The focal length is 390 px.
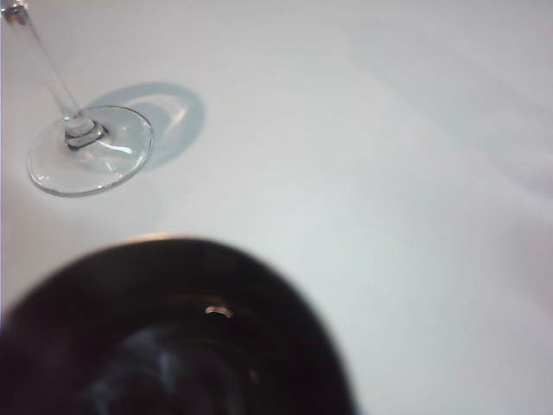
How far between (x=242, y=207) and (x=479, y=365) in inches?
5.11

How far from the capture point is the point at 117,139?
238 mm

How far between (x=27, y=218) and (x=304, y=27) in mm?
238

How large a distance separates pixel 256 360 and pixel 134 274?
72 mm

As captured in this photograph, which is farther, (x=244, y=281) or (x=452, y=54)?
(x=452, y=54)

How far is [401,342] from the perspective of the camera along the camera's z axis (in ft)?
0.543

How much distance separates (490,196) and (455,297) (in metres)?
0.065

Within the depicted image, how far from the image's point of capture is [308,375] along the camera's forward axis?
0.522ft

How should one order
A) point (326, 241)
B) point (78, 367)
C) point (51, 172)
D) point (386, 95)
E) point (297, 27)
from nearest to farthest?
point (78, 367) < point (326, 241) < point (51, 172) < point (386, 95) < point (297, 27)

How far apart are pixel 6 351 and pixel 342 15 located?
0.315 metres

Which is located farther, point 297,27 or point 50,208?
point 297,27

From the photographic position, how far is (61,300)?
18.2 cm

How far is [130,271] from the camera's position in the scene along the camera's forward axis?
0.190 meters

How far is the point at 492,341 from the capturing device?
6.48 inches

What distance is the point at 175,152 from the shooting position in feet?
0.776

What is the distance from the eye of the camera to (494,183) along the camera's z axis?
214 mm

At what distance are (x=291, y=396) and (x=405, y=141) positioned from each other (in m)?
0.156

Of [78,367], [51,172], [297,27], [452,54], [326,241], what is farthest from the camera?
[297,27]

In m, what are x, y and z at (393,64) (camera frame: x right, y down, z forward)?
(0.080, -0.101, 0.281)

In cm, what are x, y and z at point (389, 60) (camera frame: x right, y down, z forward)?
(7.7, -10.4, 28.4)

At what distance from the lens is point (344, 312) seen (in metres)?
0.174

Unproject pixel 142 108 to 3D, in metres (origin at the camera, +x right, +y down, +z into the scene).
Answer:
(-0.092, -0.065, 0.262)
